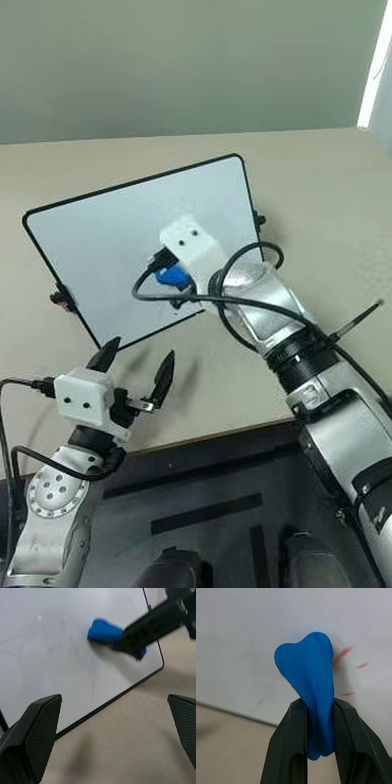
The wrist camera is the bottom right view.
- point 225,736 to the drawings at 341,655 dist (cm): 14
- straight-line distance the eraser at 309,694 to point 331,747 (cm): 3
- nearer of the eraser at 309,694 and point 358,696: eraser at 309,694
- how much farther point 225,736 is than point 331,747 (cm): 8
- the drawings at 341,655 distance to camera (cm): 11
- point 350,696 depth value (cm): 13
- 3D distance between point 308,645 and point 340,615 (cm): 3
